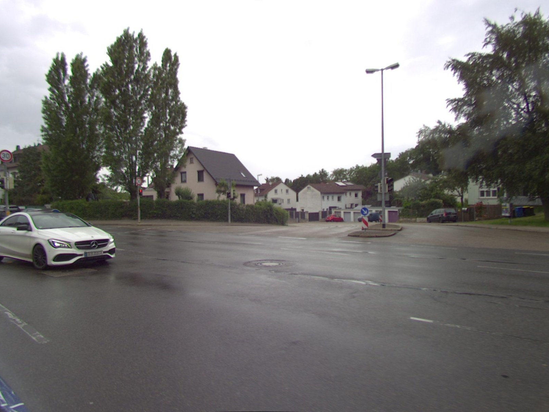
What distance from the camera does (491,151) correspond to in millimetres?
27280

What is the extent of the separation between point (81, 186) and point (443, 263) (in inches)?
1319

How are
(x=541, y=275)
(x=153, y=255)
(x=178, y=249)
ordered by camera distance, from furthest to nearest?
1. (x=178, y=249)
2. (x=153, y=255)
3. (x=541, y=275)

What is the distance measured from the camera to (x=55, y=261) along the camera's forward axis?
799 centimetres

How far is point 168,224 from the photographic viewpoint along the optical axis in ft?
90.7

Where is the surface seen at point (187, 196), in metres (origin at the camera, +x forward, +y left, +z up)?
(31.81, 8.21, 0.87)

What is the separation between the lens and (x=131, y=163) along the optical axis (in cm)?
2976

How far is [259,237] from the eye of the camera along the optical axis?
55.9ft

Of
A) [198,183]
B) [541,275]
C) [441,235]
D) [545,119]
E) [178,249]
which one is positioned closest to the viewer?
[541,275]

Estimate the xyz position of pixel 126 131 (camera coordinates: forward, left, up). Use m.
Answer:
(28.71, 12.68, 6.16)

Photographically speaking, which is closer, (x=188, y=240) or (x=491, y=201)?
(x=188, y=240)

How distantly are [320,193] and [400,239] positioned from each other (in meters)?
63.7

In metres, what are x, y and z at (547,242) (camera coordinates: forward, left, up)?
(14.37, -11.06, -1.43)

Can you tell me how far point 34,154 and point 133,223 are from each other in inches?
761

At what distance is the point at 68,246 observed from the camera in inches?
315

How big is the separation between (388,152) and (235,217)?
15979mm

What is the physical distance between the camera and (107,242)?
29.0 feet

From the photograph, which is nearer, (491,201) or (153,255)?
(153,255)

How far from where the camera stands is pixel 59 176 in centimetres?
3104

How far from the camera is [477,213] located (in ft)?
135

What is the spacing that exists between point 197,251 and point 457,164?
86.9 feet

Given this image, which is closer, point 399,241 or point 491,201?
point 399,241

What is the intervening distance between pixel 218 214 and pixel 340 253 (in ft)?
72.8
